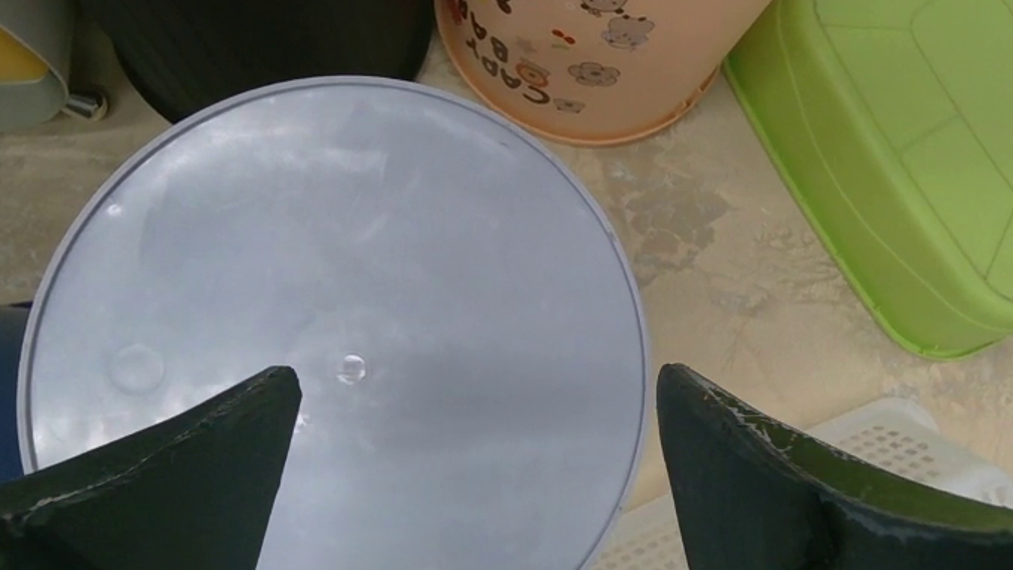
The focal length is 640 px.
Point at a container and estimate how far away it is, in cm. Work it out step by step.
Location: (346, 235)
Endpoints: (24, 350), (645, 350)
Size in the image = 645 - 24 = 621 px
Real size ≈ 19.0 cm
Depth = focal length × real size / size in the image = 640 × 19.0 / 621 = 19.6 cm
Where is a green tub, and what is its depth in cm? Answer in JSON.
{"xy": [931, 67], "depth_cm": 46.2}
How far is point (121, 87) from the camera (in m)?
0.47
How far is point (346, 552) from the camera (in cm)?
19.4
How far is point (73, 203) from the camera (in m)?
0.46
